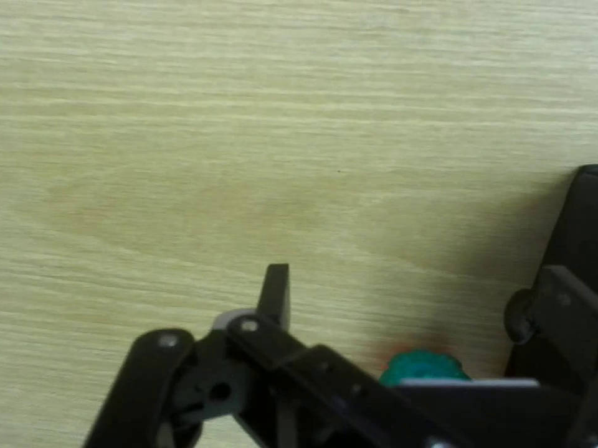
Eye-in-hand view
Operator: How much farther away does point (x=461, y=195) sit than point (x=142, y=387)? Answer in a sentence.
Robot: Depth difference is 4.8in.
